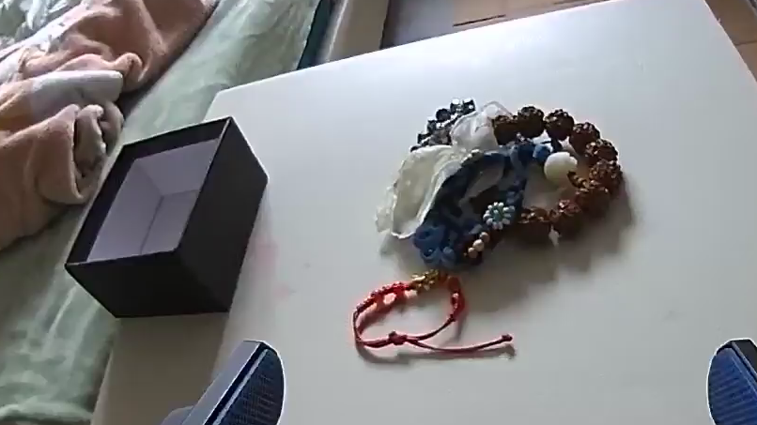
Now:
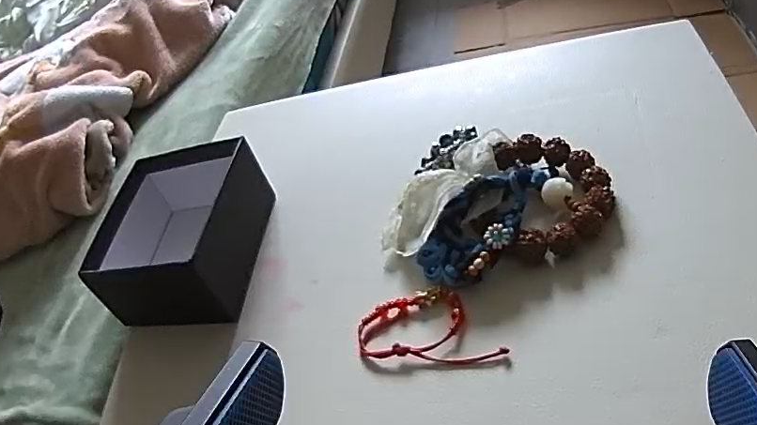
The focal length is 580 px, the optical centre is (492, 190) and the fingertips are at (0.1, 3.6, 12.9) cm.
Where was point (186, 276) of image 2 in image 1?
[173, 265]
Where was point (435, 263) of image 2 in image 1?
[433, 245]
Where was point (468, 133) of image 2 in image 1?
[465, 107]
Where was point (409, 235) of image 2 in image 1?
[404, 216]
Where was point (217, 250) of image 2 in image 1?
[205, 237]
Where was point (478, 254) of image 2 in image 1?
[478, 235]
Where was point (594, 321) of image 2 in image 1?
[600, 304]
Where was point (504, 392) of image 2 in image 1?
[507, 382]
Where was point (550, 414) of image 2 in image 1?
[554, 405]
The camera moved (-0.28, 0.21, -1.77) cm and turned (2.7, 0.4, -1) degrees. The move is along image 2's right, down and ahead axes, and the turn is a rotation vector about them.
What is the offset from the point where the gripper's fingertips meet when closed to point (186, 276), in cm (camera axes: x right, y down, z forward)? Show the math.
In image 1: (173, 265)
Lens distortion: too large to triangulate
Depth by eye ~ 29.9 cm
Right of the camera ~ -17.7 cm
Down from the camera ~ 5.0 cm
From the fingertips = (right, down, depth) - fingertips = (-17.7, 5.0, 29.9) - (0.1, 3.6, 12.9) = (-17.8, 1.4, 17.0) cm
Would closing now pinch that exact spot? no
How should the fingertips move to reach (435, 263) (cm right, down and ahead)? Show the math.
In image 1: (433, 245)
Lens distortion: small
With the camera's turn undone = (433, 245) rotated by (-2.7, -0.4, 1) degrees = (427, 272)
Disparity in y = 272 - 263 = 9 px, too small to triangulate
Depth by eye ~ 32.2 cm
Right of the camera = (x - centre x) * depth / focal length = (435 - 492) * 32.2 / 580 = -3.2 cm
Down from the camera = (y - centre y) * depth / focal length = (263 - 190) * 32.2 / 580 = 4.1 cm
From the fingertips = (right, down, depth) - fingertips = (-3.2, 4.1, 32.2) - (0.1, 3.6, 12.9) = (-3.3, 0.5, 19.3) cm
Would closing now pinch that exact spot? no
